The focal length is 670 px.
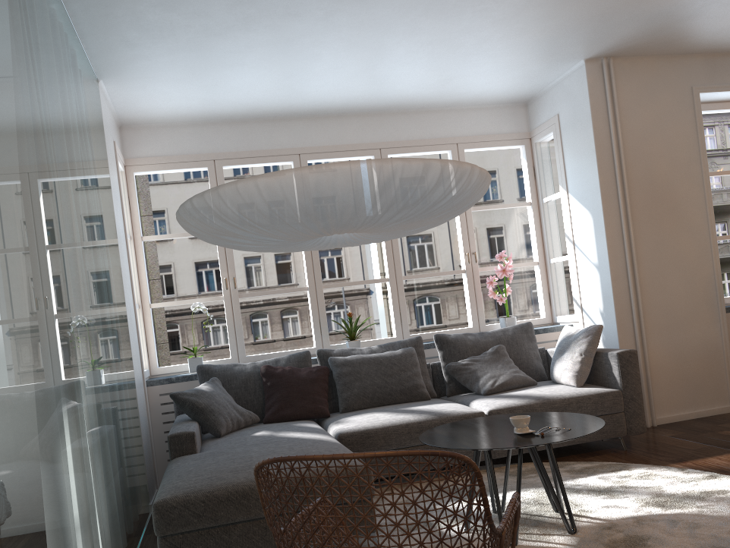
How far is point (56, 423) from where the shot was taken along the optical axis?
6.98 ft

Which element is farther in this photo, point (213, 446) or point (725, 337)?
point (725, 337)

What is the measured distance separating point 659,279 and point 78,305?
4173 mm

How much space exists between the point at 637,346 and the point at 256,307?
56574 mm

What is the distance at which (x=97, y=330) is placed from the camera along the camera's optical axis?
312cm

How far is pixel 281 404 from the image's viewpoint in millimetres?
4500

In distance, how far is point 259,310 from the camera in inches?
2371

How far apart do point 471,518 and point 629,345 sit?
240 cm

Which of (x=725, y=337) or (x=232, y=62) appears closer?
(x=232, y=62)

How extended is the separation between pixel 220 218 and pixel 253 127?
117 inches

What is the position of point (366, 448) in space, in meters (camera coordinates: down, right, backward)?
(1.05, 0.01, -3.95)

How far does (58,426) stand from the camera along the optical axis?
84.3 inches

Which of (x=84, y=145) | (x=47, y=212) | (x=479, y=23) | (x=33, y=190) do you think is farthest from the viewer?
(x=479, y=23)

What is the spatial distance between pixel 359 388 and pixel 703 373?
106 inches

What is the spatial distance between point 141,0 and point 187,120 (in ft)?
6.34

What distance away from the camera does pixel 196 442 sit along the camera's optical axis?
372 centimetres

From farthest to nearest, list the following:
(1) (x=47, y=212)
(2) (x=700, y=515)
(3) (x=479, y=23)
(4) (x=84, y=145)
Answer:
(3) (x=479, y=23) → (4) (x=84, y=145) → (2) (x=700, y=515) → (1) (x=47, y=212)

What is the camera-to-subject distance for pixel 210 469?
314cm

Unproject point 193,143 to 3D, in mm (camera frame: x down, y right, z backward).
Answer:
(-1033, -1364, -5420)

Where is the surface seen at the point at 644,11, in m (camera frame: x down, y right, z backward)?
(-1.66, 1.78, -4.43)

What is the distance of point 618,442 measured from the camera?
181 inches

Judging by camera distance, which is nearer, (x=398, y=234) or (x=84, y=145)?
(x=398, y=234)

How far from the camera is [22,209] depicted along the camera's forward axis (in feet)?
6.83
